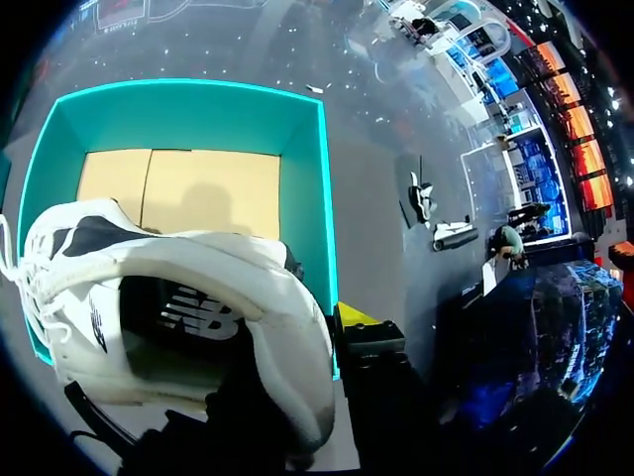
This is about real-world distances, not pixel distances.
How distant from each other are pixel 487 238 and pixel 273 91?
3.85 m

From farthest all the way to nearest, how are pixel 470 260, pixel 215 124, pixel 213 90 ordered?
pixel 470 260 > pixel 215 124 > pixel 213 90

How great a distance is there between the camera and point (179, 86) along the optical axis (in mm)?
140

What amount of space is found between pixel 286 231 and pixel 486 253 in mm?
3645

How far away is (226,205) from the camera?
0.906ft

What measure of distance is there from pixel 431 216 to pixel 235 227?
1.87m

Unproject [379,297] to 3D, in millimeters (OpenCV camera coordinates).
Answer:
(121, 135, 388)

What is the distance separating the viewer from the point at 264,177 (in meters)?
0.31

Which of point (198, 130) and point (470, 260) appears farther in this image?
point (470, 260)

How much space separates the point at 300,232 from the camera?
23.9cm

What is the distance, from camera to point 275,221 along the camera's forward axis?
0.31 metres

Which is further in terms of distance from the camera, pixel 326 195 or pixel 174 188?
pixel 174 188

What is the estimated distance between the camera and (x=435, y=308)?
5.462 feet

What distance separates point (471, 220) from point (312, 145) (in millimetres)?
2848

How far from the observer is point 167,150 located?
0.24 m

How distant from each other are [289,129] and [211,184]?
5.30 inches

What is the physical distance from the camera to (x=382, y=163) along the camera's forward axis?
0.45m

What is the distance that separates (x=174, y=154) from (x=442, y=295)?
7.229 ft

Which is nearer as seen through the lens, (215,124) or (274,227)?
(215,124)

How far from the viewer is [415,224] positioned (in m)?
1.64

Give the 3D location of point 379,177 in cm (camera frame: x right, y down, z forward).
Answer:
(13.3, -11.5, 43.7)

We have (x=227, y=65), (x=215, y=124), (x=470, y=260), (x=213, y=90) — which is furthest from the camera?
(x=470, y=260)

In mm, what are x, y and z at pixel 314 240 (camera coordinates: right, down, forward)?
(-4, 11, 207)
